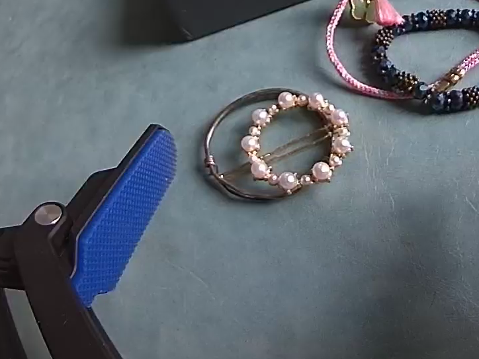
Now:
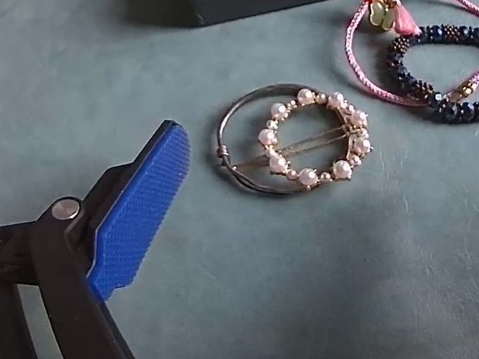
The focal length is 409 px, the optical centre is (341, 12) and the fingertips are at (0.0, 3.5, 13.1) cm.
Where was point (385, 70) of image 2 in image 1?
[369, 64]
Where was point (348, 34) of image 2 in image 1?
[328, 31]
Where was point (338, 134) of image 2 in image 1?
[321, 134]
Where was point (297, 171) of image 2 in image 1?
[277, 176]
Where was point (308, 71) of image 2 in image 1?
[292, 74]
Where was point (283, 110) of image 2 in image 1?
[264, 116]
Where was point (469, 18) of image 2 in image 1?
[458, 0]
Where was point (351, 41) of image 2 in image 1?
[332, 38]
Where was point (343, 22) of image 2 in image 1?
[325, 20]
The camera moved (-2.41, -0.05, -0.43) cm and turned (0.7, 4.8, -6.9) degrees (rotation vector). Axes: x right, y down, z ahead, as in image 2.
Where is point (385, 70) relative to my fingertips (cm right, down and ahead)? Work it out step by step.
Match in image 1: (369, 64)
Lens distortion: small
Corrected for the turn = (369, 64) rotated by (-0.7, -4.8, 6.9) degrees = (328, 70)
Disparity in x = 328 − 385 = -57 px
Pixels from centre = 328 − 341 = -13 px
Depth = (focal length × move right − pixels from centre × move ahead) ÷ disparity = (409 × (-2.41) − (-13) × (-0.43)) ÷ (-57) = (-985.69 − 5.59) ÷ (-57) = -991.28 ÷ (-57) = 17.4 cm
Right of the camera = (x − centre x) × depth ÷ focal length = (385 − 341) × 17.4 ÷ 409 = 1.9 cm
Down from the camera = (y − centre y) × depth ÷ focal length = (70 − 12) × 17.4 ÷ 409 = 2.5 cm
Offset = (right, down, depth) − fingertips = (1.9, 2.5, 17.4) − (0.0, 3.5, 13.1) = (1.9, -1.0, 4.3) cm
Would the fingertips close on that exact spot? no
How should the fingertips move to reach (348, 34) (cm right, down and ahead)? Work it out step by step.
Match in image 1: (328, 31)
Lens distortion: small
Corrected for the turn = (328, 31) rotated by (-0.7, -4.8, 6.9) degrees = (291, 32)
Disparity in x = 291 − 348 = -57 px
Pixels from centre = 291 − 341 = -50 px
Depth = (focal length × move right − pixels from centre × move ahead) ÷ disparity = (409 × (-2.41) − (-50) × (-0.43)) ÷ (-57) = (-985.69 − 21.5) ÷ (-57) = -1007.19 ÷ (-57) = 17.7 cm
Right of the camera = (x − centre x) × depth ÷ focal length = (348 − 341) × 17.7 ÷ 409 = 0.3 cm
Down from the camera = (y − centre y) × depth ÷ focal length = (34 − 12) × 17.7 ÷ 409 = 1.0 cm
Offset = (right, down, depth) − fingertips = (0.3, 1.0, 17.7) − (0.0, 3.5, 13.1) = (0.3, -2.5, 4.6) cm
Would the fingertips close on that exact spot? no
